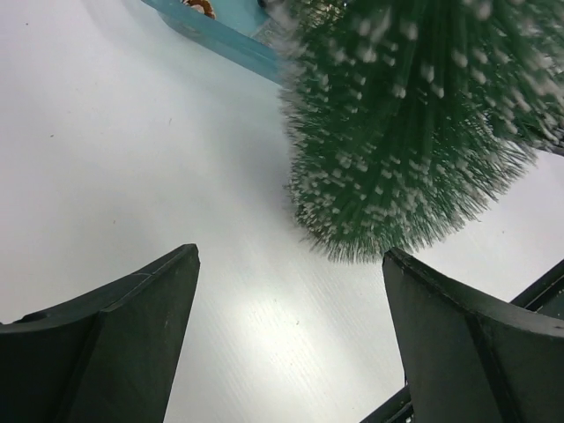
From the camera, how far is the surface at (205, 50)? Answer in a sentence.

The distance between the camera and the surface at (205, 50) comes out to 385 mm.

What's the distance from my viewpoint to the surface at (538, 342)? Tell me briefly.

The depth of the surface at (538, 342) is 55 mm.

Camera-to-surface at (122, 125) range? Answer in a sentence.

The estimated depth of the surface at (122, 125) from the camera is 360 mm.

